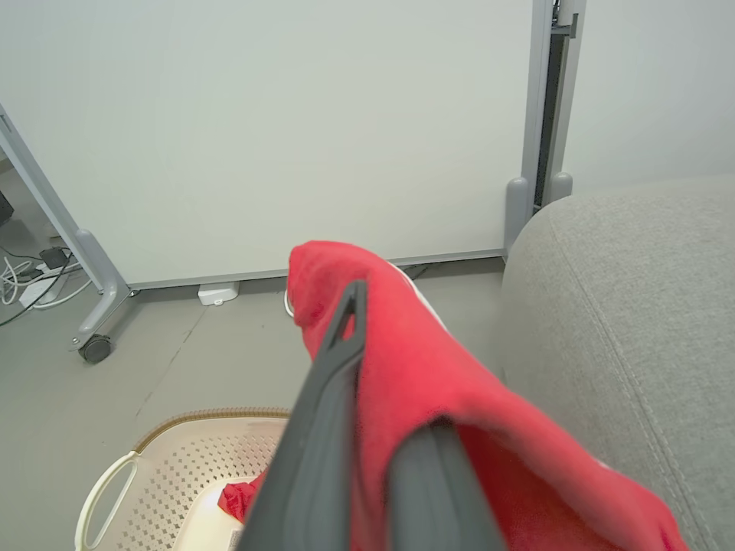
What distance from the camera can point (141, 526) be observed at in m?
0.460

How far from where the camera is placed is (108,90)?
2.137 feet

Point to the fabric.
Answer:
(423, 359)

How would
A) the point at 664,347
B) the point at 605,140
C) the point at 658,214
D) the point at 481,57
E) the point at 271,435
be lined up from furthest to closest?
the point at 605,140 → the point at 481,57 → the point at 271,435 → the point at 658,214 → the point at 664,347

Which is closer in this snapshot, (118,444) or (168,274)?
(118,444)

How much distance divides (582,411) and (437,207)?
1.785ft

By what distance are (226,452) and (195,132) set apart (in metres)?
0.554

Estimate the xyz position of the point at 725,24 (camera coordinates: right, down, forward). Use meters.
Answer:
(0.546, -0.383, 0.521)

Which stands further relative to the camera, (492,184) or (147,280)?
(147,280)

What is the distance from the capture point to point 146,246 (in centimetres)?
86.3

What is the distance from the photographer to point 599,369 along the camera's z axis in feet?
0.868

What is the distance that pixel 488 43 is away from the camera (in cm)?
57.2

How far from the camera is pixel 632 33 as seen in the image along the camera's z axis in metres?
0.544

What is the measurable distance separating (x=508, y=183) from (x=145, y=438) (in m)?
0.717

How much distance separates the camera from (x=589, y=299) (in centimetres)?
30.6

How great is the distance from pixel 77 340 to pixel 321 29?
2.644 feet

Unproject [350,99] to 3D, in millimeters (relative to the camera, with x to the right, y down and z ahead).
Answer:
(-30, -303, 637)

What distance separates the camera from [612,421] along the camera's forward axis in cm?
23.9
